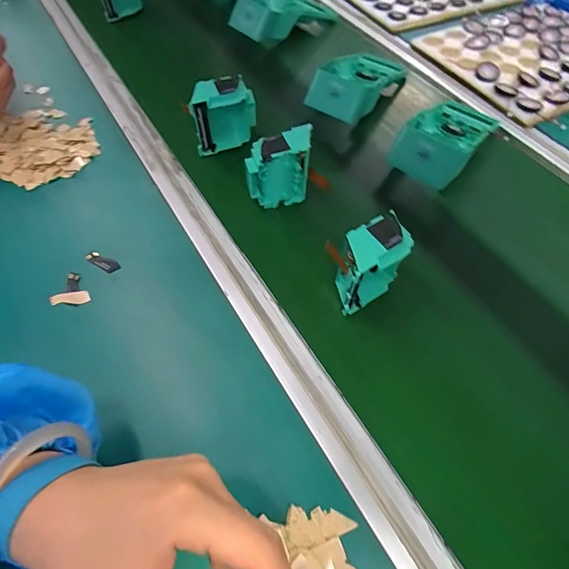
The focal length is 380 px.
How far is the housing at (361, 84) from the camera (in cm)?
53.1
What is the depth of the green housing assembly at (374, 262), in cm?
35.6
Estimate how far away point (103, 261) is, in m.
0.39
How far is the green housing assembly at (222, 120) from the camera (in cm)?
47.4
